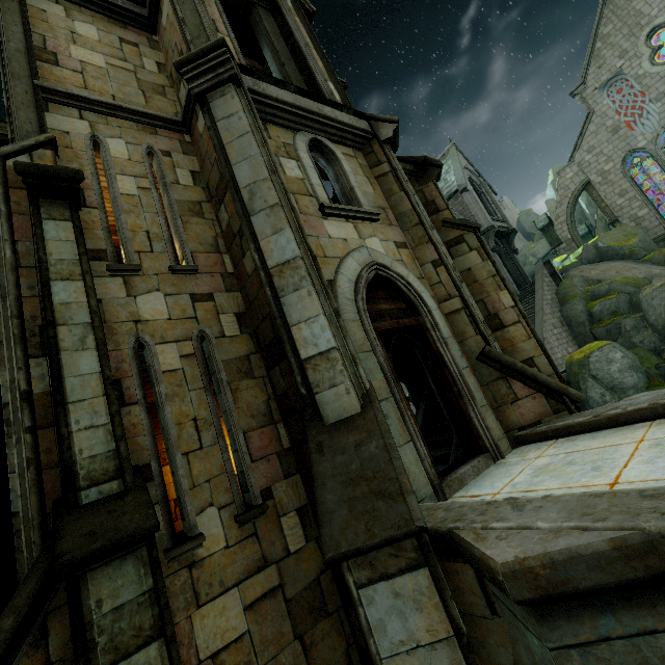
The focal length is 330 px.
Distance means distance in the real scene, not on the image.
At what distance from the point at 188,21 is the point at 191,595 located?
9838mm

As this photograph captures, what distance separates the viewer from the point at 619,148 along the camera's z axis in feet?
87.3

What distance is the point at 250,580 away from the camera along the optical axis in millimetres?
4613

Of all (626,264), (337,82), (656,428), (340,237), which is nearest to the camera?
(656,428)

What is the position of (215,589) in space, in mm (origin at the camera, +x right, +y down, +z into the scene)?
(-1535, 3378, 4367)

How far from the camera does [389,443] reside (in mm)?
3539

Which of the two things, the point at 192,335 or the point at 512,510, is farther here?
the point at 192,335

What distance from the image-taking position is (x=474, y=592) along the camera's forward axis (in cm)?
316

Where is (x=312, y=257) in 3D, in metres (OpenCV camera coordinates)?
(-0.29, -1.07, 4.73)

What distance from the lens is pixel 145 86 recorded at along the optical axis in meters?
7.71

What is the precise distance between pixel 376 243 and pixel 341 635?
651 cm

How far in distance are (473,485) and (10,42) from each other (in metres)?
11.0

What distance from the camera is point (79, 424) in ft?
13.0

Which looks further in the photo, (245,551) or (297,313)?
(245,551)

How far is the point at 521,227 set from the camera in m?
63.0

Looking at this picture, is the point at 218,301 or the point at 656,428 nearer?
the point at 656,428

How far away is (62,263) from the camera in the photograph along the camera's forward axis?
463 cm

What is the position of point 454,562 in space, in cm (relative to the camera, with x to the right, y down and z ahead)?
(118, 222, 320)

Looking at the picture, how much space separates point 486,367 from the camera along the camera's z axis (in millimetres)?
6410

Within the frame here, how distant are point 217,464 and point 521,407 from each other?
5377mm

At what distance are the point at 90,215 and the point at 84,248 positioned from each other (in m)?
1.24

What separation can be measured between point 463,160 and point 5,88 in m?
31.8

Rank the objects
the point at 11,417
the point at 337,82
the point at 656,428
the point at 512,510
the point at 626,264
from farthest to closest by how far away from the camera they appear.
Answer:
the point at 626,264
the point at 337,82
the point at 656,428
the point at 11,417
the point at 512,510
